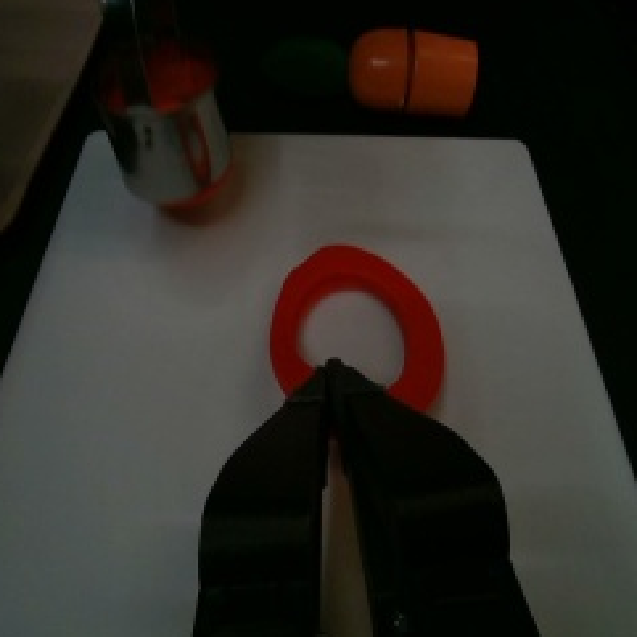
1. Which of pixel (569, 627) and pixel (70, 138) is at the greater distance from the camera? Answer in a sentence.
Pixel (70, 138) is deeper.
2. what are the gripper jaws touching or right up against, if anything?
the red ring
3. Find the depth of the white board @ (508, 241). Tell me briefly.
Maybe 0.229m.
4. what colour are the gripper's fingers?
black
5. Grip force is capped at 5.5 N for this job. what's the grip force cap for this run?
The grip force cap is 5.5 N.
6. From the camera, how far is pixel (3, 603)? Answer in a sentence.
I'd say 0.147m.
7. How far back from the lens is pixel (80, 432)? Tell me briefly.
Maybe 0.177m.
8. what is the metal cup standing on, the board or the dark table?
board
